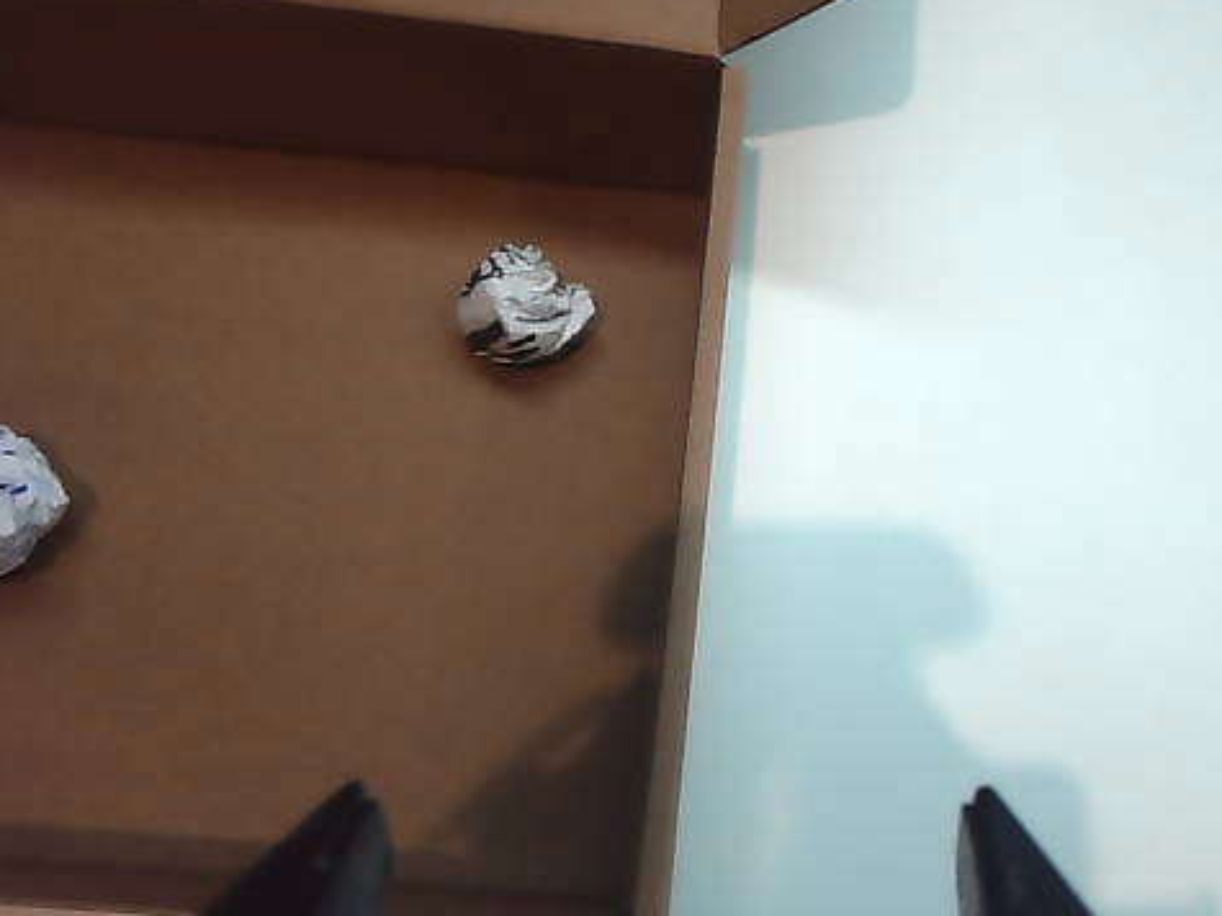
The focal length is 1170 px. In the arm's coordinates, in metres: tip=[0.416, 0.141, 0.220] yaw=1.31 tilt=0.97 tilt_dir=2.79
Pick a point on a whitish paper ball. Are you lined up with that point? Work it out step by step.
Whitish paper ball: at (11, 503)
Spot straight below the gripper: (656, 863)
Offset right in the picture ≈ -0.146 m
Offset up in the picture ≈ 0.072 m
Picture right, in the arm's axes = (cos(yaw), sin(yaw)) = (cos(1.31), sin(1.31)) = (0.258, 0.966)
Picture up, in the arm's axes = (-sin(yaw), cos(yaw)) = (-0.966, 0.258)
Move = offset right · picture right + offset up · picture up = -0.146 · (0.258, 0.966) + 0.072 · (-0.966, 0.258) = (-0.107, -0.122) m
Goal = tip + move = (0.416, 0.141) + (-0.107, -0.122) = (0.309, 0.019) m
Distance to move = √((-0.107)² + (-0.122)²) = 0.162 m
Lined up (within 0.02 m)? 0.162 ≥ 0.02, so no
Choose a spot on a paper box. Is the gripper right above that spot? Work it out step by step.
Paper box: at (315, 32)
Spot straight below the gripper: (656, 863)
Offset right in the picture ≈ -0.091 m
Offset up in the picture ≈ 0.179 m
Picture right, in the arm's axes = (cos(yaw), sin(yaw)) = (cos(1.31), sin(1.31)) = (0.258, 0.966)
Picture up, in the arm's axes = (-sin(yaw), cos(yaw)) = (-0.966, 0.258)
Move = offset right · picture right + offset up · picture up = -0.091 · (0.258, 0.966) + 0.179 · (-0.966, 0.258) = (-0.196, -0.042) m
Goal = tip + move = (0.416, 0.141) + (-0.196, -0.042) = (0.220, 0.099) m
Distance to move = √((-0.196)² + (-0.042)²) = 0.200 m
Lined up (within 0.02 m)? 0.200 ≥ 0.02, so no
